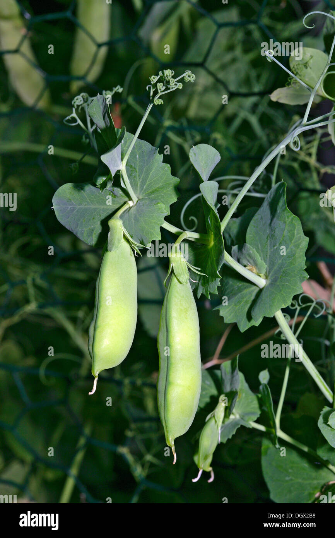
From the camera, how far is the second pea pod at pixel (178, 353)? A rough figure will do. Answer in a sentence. The depth at the second pea pod at pixel (178, 353) is 0.22 meters.
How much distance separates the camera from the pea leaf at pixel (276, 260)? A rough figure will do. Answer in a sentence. From the lens, the pea leaf at pixel (276, 260) is about 0.24 meters away.
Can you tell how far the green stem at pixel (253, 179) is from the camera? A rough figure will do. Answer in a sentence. Looking through the camera, the green stem at pixel (253, 179) is about 0.22 meters away.
